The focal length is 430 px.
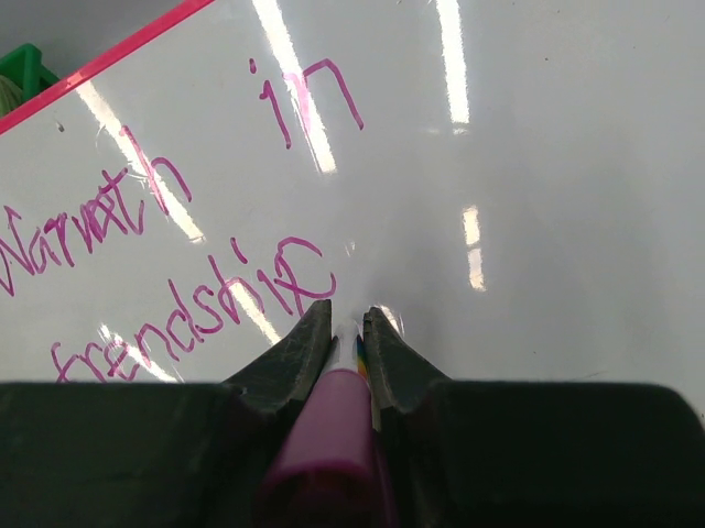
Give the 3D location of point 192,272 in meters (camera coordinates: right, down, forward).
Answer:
(-0.080, 0.004, 0.214)

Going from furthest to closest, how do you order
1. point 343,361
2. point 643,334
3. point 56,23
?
point 56,23, point 643,334, point 343,361

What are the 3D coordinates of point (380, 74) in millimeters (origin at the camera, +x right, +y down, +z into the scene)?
(11, -80, 181)

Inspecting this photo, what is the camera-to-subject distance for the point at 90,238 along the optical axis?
0.217 meters

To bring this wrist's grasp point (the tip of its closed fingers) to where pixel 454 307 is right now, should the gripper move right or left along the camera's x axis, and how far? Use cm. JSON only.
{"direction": "right", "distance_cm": 4.9}

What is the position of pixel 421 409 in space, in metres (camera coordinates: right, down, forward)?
(0.007, 0.014, 0.042)

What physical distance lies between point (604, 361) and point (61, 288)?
27.3 centimetres

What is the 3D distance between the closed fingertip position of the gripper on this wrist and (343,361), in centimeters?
4.1

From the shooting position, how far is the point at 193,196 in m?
0.205

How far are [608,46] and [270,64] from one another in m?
0.137

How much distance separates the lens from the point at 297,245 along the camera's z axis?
20.3 centimetres

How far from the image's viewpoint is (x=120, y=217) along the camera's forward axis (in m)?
0.212

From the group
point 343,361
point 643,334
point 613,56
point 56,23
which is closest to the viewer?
point 343,361

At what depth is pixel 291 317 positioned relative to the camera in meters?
0.212

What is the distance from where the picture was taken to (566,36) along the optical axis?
169 millimetres

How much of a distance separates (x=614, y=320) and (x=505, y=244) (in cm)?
6.0

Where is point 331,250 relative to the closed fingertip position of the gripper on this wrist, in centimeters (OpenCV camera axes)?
(-0.8, -2.4, 5.2)

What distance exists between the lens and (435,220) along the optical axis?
0.191 metres

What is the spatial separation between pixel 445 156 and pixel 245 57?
0.319ft

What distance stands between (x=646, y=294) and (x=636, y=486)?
19.0 cm

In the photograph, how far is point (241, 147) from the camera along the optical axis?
196mm

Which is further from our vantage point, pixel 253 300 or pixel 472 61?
pixel 253 300

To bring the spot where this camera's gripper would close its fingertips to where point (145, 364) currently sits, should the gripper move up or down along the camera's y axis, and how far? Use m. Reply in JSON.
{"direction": "down", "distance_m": 0.037}

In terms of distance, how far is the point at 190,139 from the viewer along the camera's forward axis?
19.8 cm

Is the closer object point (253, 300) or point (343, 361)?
point (343, 361)

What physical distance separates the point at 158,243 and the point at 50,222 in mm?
59

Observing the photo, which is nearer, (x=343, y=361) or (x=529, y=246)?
(x=343, y=361)
